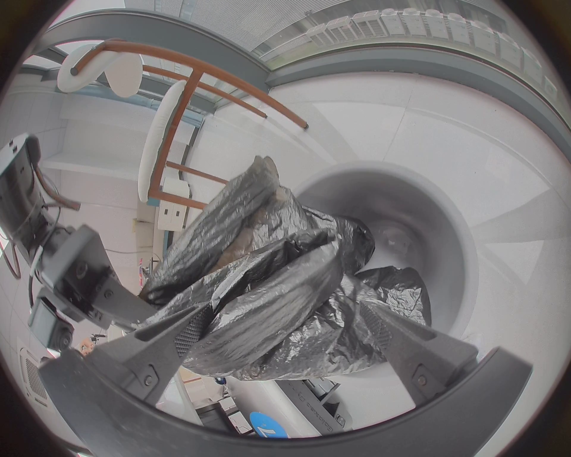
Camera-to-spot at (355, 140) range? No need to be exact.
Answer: approximately 356 mm
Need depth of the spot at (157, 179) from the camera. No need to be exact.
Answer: approximately 356 mm
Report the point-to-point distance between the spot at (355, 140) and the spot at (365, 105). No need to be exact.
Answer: approximately 123 mm
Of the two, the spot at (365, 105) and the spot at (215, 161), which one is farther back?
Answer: the spot at (215, 161)
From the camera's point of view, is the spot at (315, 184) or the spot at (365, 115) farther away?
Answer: the spot at (365, 115)
